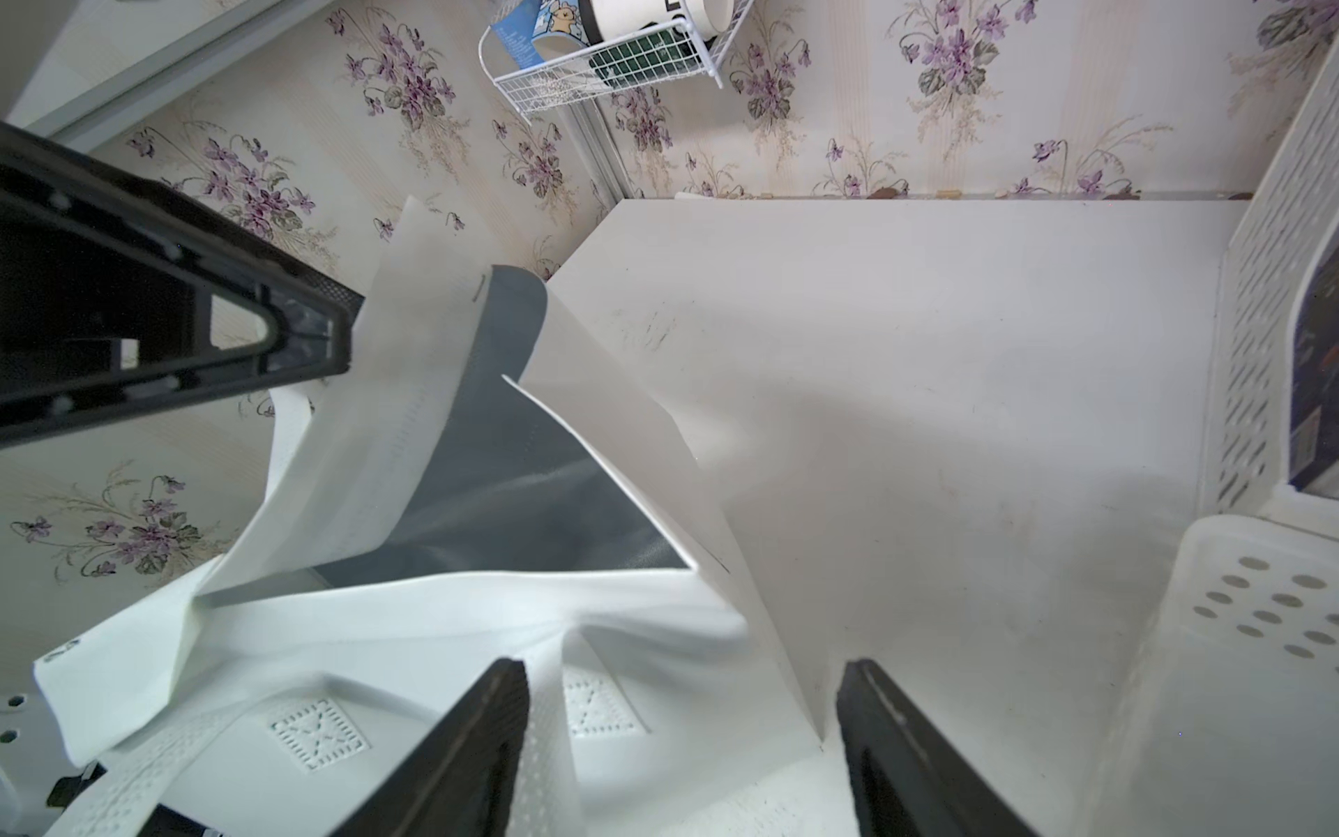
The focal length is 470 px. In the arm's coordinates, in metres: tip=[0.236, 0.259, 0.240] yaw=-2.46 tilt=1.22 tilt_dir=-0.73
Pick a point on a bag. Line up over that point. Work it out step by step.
Bag: at (304, 672)
Spot straight below the gripper: (838, 795)
Offset right in the image ≈ -0.145 m
Offset up in the image ≈ 0.018 m
Image right, in the arm's axes = (cos(yaw), sin(yaw)) = (cos(-2.46), sin(-2.46)) = (-0.777, -0.630)
Image up, in the arm's axes = (-sin(yaw), cos(yaw)) = (0.630, -0.777)
Move = offset right · image right + offset up · image up = -0.145 · (-0.777, -0.630) + 0.018 · (0.630, -0.777) = (0.124, 0.077) m
Goal = tip + move = (0.236, 0.259) + (0.124, 0.077) = (0.360, 0.336) m
Distance to move = √(0.124² + 0.077²) = 0.146 m
Lined up to begin with (within 0.02 m)? 0.146 ≥ 0.02, so no
